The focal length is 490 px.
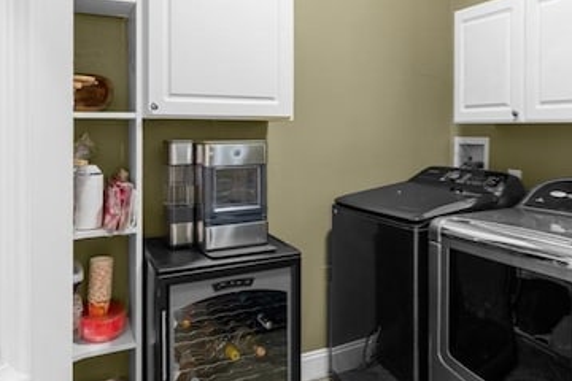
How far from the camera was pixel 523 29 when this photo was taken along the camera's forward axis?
80.4 inches

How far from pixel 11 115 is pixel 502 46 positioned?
6.95 feet

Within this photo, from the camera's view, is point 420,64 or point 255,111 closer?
point 255,111

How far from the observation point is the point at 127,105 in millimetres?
2233

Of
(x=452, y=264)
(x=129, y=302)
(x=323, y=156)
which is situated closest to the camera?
(x=452, y=264)

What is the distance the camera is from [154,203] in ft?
7.62

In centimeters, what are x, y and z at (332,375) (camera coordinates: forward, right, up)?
(272, 27, -99)

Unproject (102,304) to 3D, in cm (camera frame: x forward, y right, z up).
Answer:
(207, -72, -44)

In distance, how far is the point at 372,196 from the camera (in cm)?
244

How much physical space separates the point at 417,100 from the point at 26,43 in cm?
253

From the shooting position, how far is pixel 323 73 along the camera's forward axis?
2.63 m

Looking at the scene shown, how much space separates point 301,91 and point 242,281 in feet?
3.71

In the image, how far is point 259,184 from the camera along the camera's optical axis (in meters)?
2.08

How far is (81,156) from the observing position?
2.07m

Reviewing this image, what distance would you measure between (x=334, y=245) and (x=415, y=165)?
744mm

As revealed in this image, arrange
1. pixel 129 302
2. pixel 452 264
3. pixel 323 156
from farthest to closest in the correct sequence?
pixel 323 156 > pixel 129 302 > pixel 452 264

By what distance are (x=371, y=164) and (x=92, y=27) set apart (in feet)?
5.19

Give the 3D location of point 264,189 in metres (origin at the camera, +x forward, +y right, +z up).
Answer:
(2.09, -0.08, 0.01)

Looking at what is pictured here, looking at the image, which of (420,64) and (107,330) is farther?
(420,64)

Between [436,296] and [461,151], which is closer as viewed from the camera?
[436,296]

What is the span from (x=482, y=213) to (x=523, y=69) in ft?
2.30

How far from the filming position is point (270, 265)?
1961 mm

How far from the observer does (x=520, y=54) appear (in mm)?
2073
